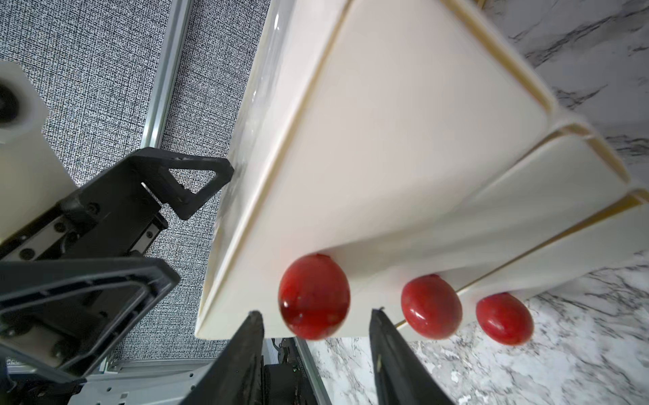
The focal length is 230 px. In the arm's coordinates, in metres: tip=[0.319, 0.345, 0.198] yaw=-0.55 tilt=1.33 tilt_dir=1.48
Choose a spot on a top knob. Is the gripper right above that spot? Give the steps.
Top knob: pixel (314, 296)
Going straight down, the gripper lands at: (317, 325)
Gap right in the image ≈ 0.011 m
Gap up in the image ≈ 0.008 m
Image right, in the arm's axes = (cos(yaw), sin(yaw)) = (cos(-0.55), sin(-0.55)) = (0.853, -0.523)
Image up, in the arm's axes = (-sin(yaw), cos(yaw)) = (0.523, 0.853)
Move = gap right × image right + gap up × image up = 0.011 × (0.853, -0.523) + 0.008 × (0.523, 0.853) = (0.014, 0.001) m
Target = tip + move = (0.319, 0.345) + (0.014, 0.001) = (0.333, 0.346) m
Distance to move = √(0.014² + 0.001²) = 0.014 m
Lined up (within 0.02 m)? 0.014 < 0.02, so yes
